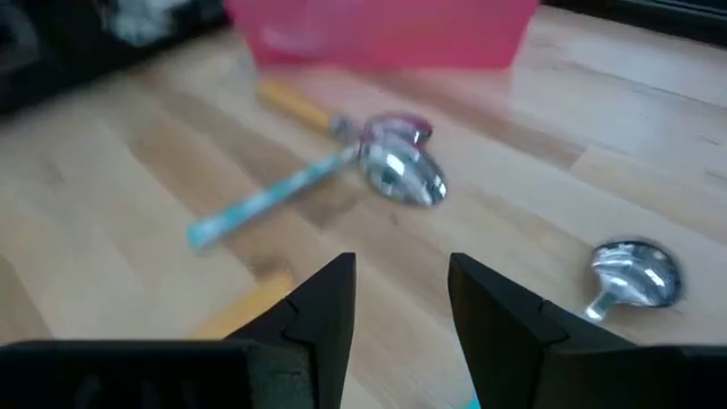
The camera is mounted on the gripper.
fingertip distance (the light blue spoon located at column 267, row 197) ... 13.4 centimetres
fingertip distance (the orange handle located at column 243, row 308) ... 10.0 centimetres
